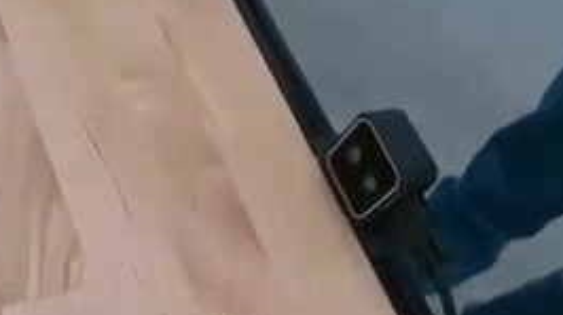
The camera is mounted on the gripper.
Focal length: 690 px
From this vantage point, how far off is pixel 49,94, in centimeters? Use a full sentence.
The estimated depth of pixel 49,94 from the camera is 37.0 centimeters.
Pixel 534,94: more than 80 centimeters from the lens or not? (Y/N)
Y.
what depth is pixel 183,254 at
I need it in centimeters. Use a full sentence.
Looking through the camera, pixel 183,254 is about 34.5 centimeters away.
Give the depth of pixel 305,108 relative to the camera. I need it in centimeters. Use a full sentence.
Pixel 305,108 sits 42.9 centimeters from the camera.
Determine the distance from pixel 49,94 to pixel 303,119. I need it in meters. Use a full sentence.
The actual distance between pixel 49,94 and pixel 303,119 is close to 0.150 meters.
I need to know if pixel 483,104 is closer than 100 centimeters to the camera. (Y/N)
N.
